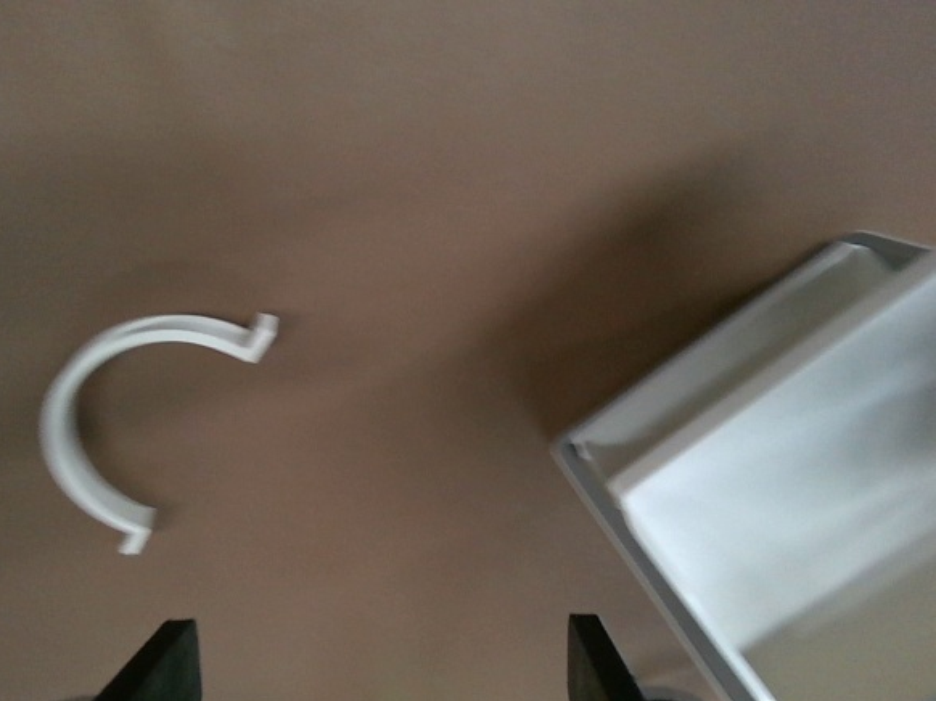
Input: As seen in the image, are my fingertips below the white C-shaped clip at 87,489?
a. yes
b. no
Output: a. yes
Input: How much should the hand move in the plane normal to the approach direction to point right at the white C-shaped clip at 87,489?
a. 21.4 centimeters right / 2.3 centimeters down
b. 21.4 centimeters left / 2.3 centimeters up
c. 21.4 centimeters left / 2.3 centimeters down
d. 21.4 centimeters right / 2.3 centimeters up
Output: c. 21.4 centimeters left / 2.3 centimeters down
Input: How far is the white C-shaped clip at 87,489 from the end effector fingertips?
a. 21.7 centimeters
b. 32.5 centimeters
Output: b. 32.5 centimeters
